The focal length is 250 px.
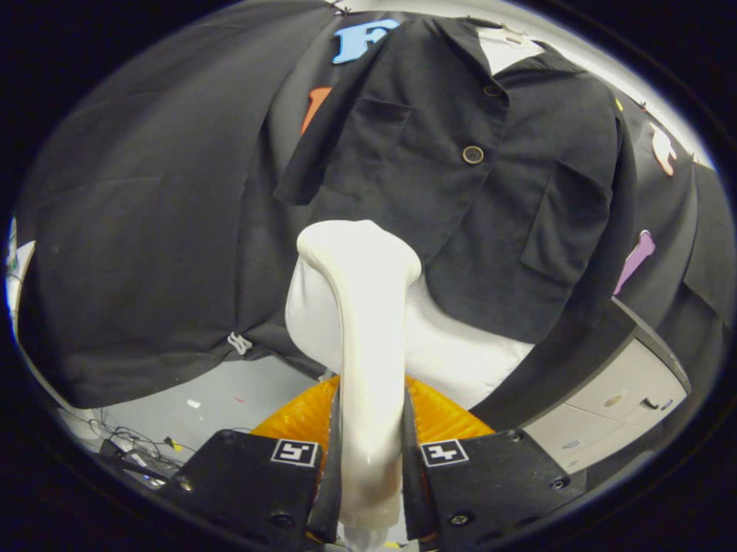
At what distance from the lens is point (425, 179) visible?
253mm

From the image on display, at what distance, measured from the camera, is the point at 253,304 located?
1.140m

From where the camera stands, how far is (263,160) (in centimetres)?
73.1

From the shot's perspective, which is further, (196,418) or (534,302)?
(196,418)

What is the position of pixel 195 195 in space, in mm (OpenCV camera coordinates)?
(-554, -295, 602)

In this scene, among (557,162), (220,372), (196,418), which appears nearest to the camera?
(557,162)

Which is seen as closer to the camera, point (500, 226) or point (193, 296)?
point (500, 226)

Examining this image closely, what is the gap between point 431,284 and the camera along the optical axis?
0.910ft

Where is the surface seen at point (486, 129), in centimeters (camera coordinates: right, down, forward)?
(13.6, -19.8, 21.5)

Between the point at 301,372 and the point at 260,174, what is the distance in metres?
1.094

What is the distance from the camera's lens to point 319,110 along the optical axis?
0.275 meters

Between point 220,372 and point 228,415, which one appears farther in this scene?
point 220,372

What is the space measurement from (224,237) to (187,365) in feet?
3.031

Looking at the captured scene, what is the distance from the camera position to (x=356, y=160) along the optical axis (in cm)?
27.5

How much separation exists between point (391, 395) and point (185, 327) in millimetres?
1216

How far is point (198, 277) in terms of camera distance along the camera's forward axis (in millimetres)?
819

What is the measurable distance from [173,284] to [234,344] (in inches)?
26.34

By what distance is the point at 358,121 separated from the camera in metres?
0.261

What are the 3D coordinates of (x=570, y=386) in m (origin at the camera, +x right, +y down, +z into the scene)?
(0.288, 0.182, 0.225)

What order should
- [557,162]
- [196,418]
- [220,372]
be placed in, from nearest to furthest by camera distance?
[557,162]
[196,418]
[220,372]

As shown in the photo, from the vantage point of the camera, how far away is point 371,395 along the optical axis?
0.096 metres

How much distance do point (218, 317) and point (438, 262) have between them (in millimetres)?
1141

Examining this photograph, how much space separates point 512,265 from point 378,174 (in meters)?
0.197
